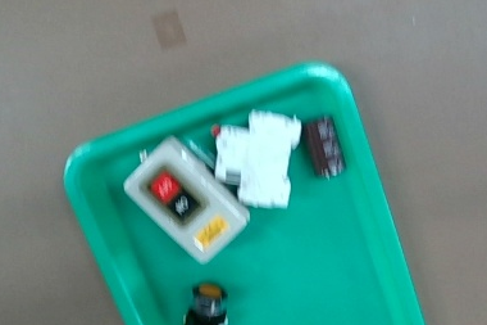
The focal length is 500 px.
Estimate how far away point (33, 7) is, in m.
0.42
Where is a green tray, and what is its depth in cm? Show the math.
Location: (324, 310)
Endpoints: (121, 313), (390, 216)
Span in the image = sqrt((390 - 121)^2 + (313 - 216)^2) = 286 px
Physical span: about 26.2 cm
Depth = focal length * physical span / span in the image = 500 * 26.2 / 286 = 45.8 cm
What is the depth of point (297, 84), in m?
0.43
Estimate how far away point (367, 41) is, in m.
0.44
